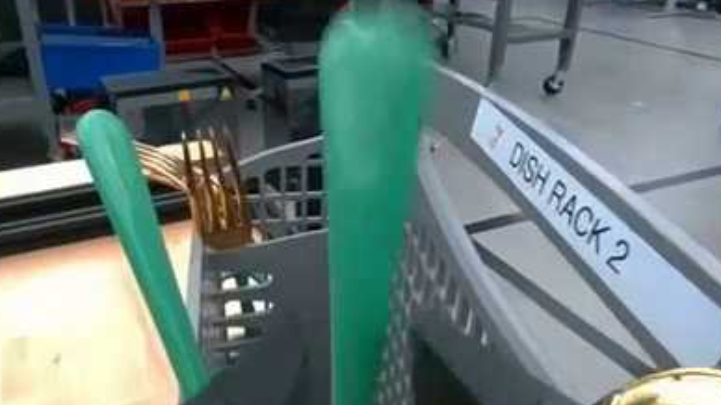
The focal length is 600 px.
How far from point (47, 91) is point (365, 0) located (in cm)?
165.7

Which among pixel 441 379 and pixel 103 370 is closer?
pixel 441 379

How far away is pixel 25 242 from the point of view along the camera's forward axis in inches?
18.59

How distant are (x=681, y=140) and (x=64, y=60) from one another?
9.600 feet

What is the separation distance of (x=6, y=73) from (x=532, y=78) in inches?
120.21

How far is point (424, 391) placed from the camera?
9.4 centimetres

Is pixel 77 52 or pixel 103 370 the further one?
pixel 77 52

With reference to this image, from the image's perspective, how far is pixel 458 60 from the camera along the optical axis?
14.311ft

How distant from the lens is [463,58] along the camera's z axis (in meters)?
4.338

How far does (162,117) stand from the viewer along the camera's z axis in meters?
2.184

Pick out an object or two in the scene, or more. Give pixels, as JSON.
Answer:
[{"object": "fork", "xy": [201, 210]}]

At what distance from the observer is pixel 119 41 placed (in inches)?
102.75

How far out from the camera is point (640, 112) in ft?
11.510

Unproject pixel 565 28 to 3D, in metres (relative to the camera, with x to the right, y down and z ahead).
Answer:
(1.284, -1.095, 3.977)

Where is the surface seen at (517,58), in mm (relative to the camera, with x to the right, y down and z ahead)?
(1103, -1022, 4445)

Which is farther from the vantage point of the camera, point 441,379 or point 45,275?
point 45,275

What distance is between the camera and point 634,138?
3.140 metres

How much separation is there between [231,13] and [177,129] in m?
1.489
